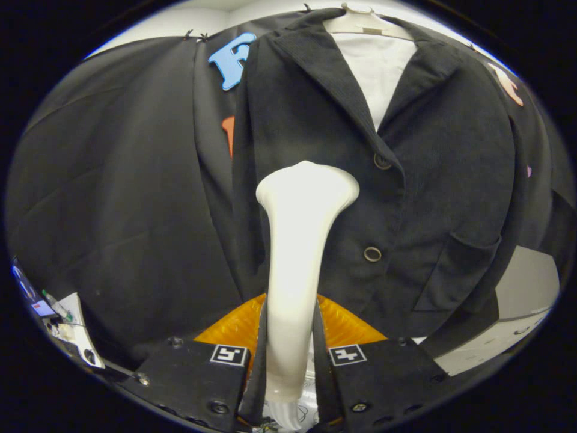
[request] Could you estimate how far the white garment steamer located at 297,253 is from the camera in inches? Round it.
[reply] 5 inches
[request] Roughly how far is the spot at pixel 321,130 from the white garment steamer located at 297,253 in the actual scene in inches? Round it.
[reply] 6 inches
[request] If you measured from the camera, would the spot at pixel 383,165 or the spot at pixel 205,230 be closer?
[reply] the spot at pixel 383,165
